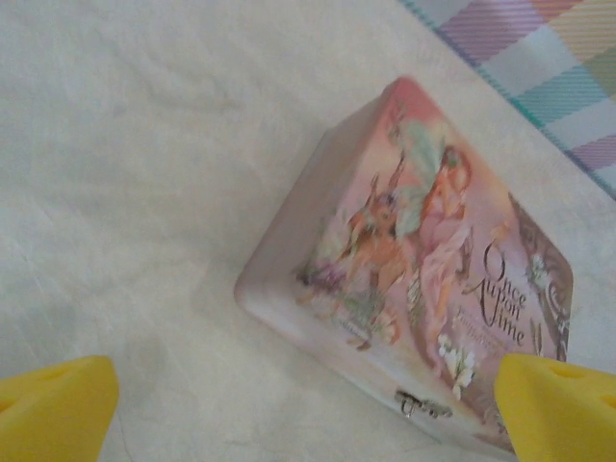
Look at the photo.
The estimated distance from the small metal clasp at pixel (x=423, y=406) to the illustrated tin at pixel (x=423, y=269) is 3 inches.
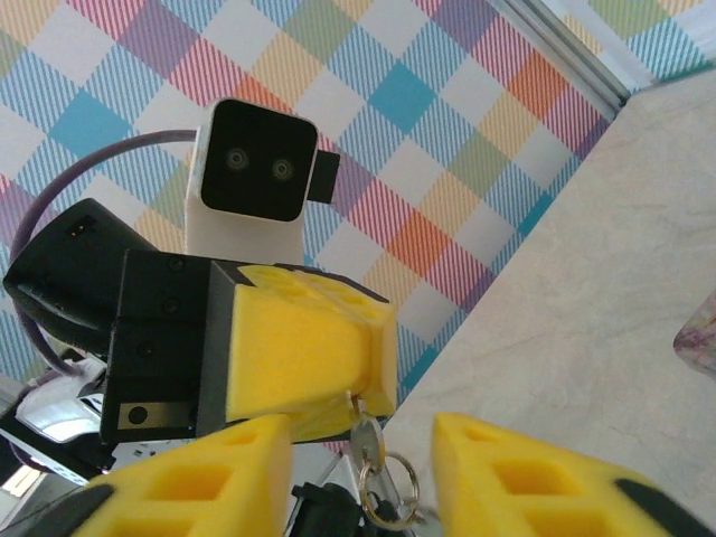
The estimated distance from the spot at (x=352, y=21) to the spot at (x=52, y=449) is 28 inches.
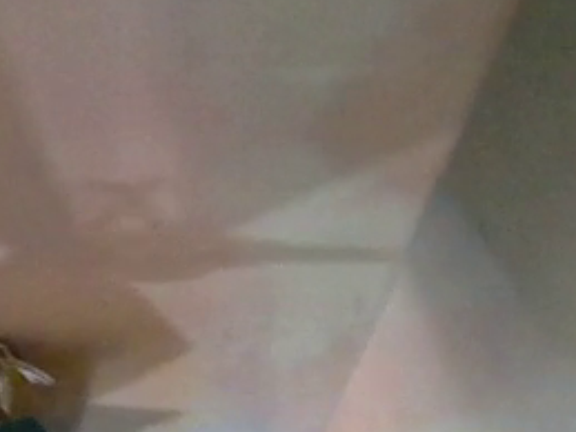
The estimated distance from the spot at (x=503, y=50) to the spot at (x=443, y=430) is 4 inches.
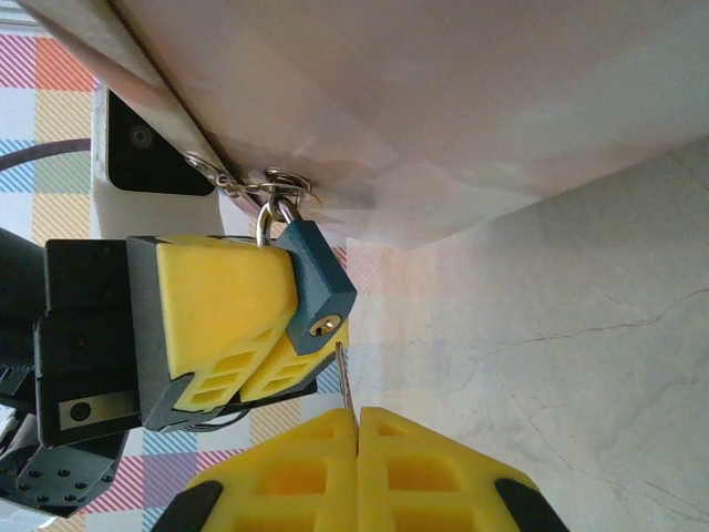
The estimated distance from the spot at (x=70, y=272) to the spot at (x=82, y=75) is 30 inches.
